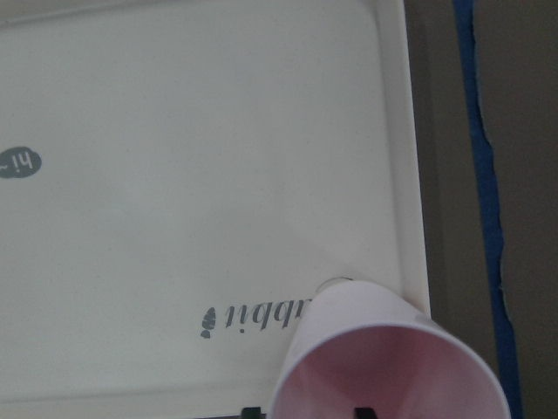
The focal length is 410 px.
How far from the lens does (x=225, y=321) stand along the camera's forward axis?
0.215 metres

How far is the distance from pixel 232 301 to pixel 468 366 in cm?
11.6

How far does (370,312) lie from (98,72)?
6.91 inches

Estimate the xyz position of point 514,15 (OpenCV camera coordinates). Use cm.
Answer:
(11.2, -9.4, 19.2)

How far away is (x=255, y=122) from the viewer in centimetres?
20.4

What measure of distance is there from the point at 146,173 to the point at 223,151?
42mm

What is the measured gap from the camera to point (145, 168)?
0.689ft

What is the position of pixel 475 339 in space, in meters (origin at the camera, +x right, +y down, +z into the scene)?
(0.101, 0.066, 0.209)

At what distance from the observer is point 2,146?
0.701 feet

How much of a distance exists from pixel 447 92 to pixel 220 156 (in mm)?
117

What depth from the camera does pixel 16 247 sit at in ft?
0.718

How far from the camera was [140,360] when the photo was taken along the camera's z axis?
0.221m

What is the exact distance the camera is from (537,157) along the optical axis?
198mm

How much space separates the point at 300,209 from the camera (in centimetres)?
20.6

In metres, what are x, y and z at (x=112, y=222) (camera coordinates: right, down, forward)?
(-0.088, 0.005, 0.214)

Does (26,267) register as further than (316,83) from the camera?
Yes

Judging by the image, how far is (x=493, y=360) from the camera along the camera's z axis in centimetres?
21.0

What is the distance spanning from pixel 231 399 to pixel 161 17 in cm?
20.1

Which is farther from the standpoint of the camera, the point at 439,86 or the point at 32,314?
the point at 32,314

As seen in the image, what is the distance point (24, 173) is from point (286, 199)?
13.9cm
